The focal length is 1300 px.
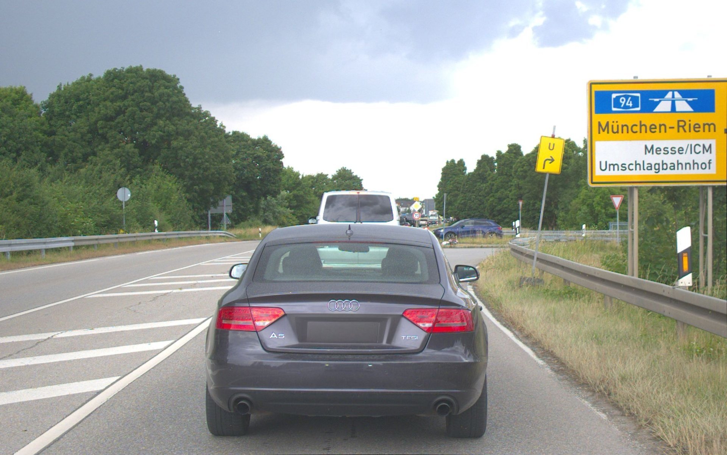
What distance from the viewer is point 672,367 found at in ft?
34.6

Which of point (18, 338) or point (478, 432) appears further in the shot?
point (18, 338)

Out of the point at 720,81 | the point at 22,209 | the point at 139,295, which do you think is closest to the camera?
the point at 720,81

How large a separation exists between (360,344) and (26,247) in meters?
29.8

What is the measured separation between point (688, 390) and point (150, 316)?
1018 centimetres

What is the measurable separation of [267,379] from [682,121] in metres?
12.2

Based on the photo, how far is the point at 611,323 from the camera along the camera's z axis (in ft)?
50.1

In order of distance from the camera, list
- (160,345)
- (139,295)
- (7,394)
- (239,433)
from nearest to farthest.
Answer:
(239,433), (7,394), (160,345), (139,295)

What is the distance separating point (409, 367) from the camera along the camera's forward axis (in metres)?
7.44

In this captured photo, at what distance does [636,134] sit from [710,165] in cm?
111

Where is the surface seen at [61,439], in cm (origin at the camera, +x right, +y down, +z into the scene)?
(-198, 142, 857)

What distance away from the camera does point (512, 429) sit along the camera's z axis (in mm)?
9147

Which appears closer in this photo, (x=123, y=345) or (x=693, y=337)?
(x=693, y=337)

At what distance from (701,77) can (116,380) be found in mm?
10489

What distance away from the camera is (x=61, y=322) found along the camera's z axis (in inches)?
674

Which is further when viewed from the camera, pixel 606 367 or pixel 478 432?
pixel 606 367

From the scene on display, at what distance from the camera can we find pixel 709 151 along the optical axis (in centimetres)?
1822

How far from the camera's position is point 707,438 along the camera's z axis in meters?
7.86

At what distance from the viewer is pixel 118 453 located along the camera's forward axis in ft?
26.5

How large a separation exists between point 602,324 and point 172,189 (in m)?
64.6

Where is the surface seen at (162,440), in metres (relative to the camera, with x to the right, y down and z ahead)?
(-1.32, 1.43, 8.64)

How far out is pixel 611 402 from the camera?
10.1m

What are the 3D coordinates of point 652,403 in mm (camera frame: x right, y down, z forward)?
(2107, 1294, 9390)
